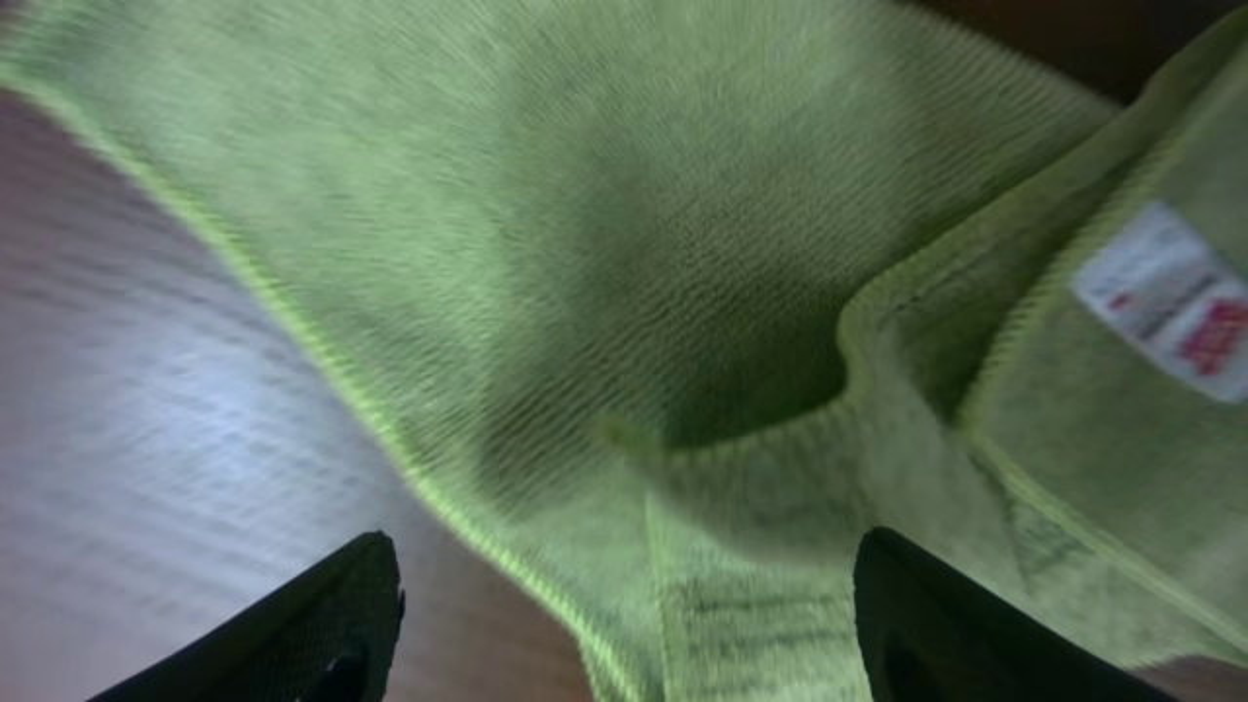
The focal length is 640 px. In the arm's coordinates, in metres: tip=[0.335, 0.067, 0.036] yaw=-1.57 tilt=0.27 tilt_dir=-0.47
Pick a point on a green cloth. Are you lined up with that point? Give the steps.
Green cloth: pixel (648, 236)
Where the gripper would land: (594, 475)
Error right in the picture ≈ 0.012 m
Error up in the picture ≈ 0.050 m
Picture right, in the arm's axes = (cos(yaw), sin(yaw)) = (cos(-1.57), sin(-1.57)) = (0.001, -1.000)
Picture up, in the arm's axes = (-sin(yaw), cos(yaw)) = (1.000, 0.001)
Move = error right × picture right + error up × picture up = 0.012 × (0.001, -1.000) + 0.050 × (1.000, 0.001) = (0.050, -0.012) m
Goal = tip + move = (0.335, 0.067) + (0.050, -0.012) = (0.385, 0.055) m
Length of the move = √(0.050² + (-0.012)²) = 0.051 m
Lined up (within 0.02 m)? 0.051 ≥ 0.02, so no
